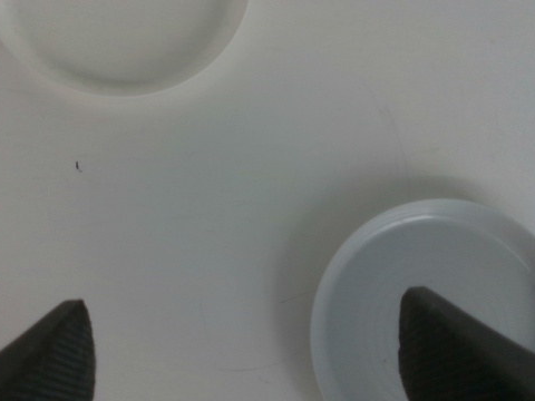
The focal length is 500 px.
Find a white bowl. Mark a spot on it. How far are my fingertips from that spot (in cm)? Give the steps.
Where the fingertips would meet: pixel (250, 332), depth ≈ 11.9 cm
White bowl: pixel (115, 40), depth ≈ 36.1 cm
Forward = object depth - fingertip depth = 36.1 - 11.9 = 24.2 cm
Right of the fingertips ≈ -8.8 cm
Down from the fingertips ≈ -14.5 cm
Total distance = √(forward² + right² + down²) = √(24.2² + (-8.8)² + (-14.5)²) = 29.6 cm
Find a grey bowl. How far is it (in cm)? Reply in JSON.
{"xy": [468, 263], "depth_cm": 34.8}
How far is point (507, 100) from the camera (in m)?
0.377
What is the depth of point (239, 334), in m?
0.336
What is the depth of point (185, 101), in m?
0.359
